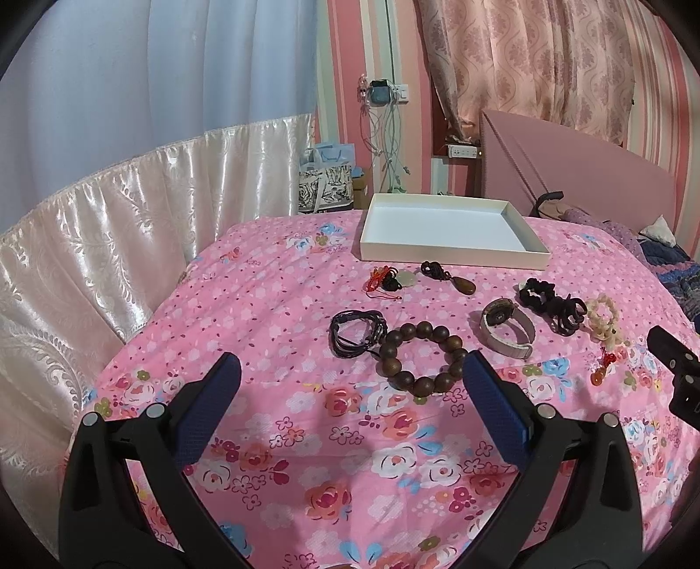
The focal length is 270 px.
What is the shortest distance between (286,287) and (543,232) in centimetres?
53.8

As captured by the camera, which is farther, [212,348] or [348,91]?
[348,91]

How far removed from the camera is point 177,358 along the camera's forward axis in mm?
276

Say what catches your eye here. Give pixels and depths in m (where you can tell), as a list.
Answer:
- watch (508,326): 0.295 m
- wooden bead bracelet (422,359)
- pink floral bedspread (306,438): 0.208 m
- white tray (451,256): 0.406 m
- red-corded pale pendant (394,280): 0.372 m
- black cord bracelet (357,331)

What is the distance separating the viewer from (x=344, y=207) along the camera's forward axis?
3.087 ft

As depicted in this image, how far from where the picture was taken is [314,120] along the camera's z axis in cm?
113.8

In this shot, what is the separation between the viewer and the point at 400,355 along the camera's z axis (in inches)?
11.05

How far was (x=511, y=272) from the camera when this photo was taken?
1.274ft

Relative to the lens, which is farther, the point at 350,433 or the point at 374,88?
the point at 374,88

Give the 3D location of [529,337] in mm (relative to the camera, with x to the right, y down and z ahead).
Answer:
(212, 69, 263)

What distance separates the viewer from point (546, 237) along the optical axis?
1.512 ft

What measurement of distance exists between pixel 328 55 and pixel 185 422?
1.391 meters

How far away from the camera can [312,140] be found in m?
1.194

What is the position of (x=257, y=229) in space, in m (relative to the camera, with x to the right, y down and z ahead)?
(-0.205, -0.112, 0.574)

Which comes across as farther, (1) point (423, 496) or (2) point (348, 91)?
(2) point (348, 91)

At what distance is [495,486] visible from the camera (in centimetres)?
14.7

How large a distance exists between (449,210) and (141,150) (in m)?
0.629

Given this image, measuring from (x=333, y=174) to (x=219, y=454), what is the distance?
88.0 cm
